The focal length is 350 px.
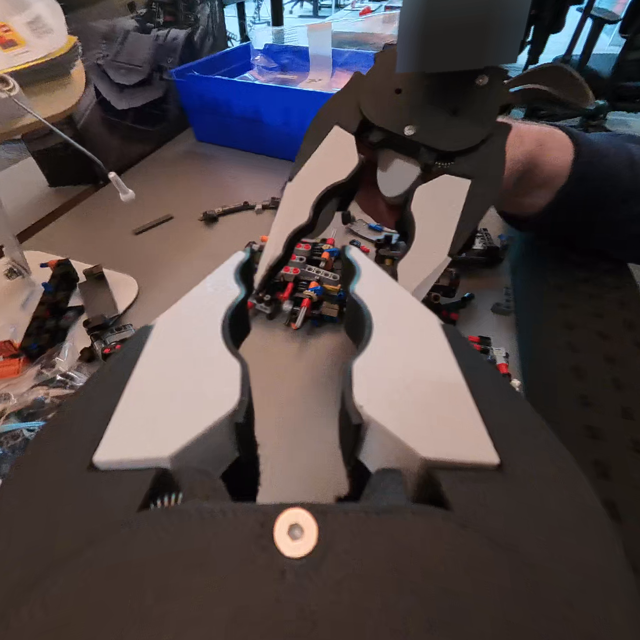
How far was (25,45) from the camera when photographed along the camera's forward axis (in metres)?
0.192

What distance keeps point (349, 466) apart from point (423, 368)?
164 mm

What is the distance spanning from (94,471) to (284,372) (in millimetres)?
212

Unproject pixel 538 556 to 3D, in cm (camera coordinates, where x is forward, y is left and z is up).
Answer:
(5.6, -3.1, -3.3)

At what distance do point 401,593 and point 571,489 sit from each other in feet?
0.116

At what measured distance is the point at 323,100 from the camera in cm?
40.5

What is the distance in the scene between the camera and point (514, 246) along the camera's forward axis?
36.9cm

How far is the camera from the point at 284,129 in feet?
1.501

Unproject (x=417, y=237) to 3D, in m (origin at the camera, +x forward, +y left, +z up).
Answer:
(0.179, -0.048, 0.043)

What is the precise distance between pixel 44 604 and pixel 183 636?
0.059ft

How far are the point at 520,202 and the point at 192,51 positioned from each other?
562 millimetres

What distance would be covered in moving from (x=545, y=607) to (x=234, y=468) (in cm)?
20.3

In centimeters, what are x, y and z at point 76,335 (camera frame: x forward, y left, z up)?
(28.1, 20.3, -1.1)

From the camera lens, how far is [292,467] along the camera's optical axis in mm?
229

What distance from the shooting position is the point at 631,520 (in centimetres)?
20.1

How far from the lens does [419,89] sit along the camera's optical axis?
0.578 feet

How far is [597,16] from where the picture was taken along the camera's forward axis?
1413mm

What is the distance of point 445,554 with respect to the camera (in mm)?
51
